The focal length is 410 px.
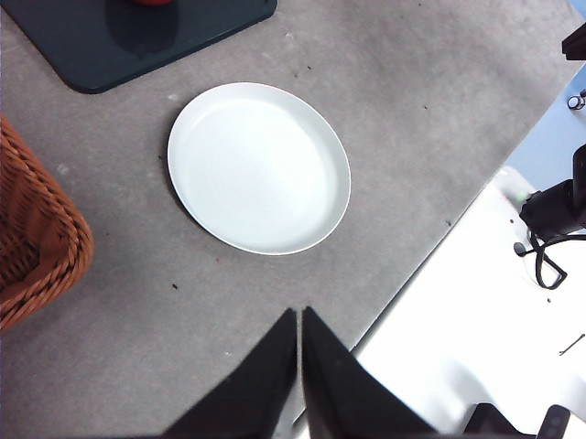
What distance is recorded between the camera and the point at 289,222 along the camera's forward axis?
0.416 m

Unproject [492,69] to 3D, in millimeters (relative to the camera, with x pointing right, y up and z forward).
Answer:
(294, 230, 639)

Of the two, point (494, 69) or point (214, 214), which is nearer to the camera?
point (214, 214)

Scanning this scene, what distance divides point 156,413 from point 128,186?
0.191 meters

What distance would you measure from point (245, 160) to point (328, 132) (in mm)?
100

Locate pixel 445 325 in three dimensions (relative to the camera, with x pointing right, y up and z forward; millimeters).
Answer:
(155, -112, 445)

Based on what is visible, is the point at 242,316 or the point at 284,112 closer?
the point at 242,316

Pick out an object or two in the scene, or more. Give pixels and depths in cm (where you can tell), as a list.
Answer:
- tray [128, 41]: 41.3 cm
- plate [259, 166]: 42.4 cm
- tomato [152, 3]

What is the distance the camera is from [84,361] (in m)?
0.315

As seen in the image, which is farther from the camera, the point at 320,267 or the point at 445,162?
the point at 445,162

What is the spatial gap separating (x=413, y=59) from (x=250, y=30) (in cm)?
23.4

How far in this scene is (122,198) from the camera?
1.199 ft

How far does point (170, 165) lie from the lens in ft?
1.238

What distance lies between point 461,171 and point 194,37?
359mm

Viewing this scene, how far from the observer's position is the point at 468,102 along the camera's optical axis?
59.1 centimetres

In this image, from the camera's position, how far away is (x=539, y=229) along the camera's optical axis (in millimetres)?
538

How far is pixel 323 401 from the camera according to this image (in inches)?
3.24

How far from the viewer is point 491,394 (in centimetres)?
43.4
